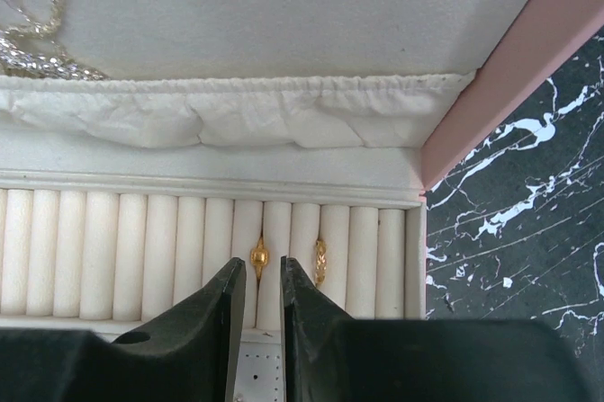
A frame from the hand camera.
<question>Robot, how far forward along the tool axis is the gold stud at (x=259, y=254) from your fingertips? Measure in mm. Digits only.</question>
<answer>20</answer>
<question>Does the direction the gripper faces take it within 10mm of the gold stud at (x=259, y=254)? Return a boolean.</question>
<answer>False</answer>
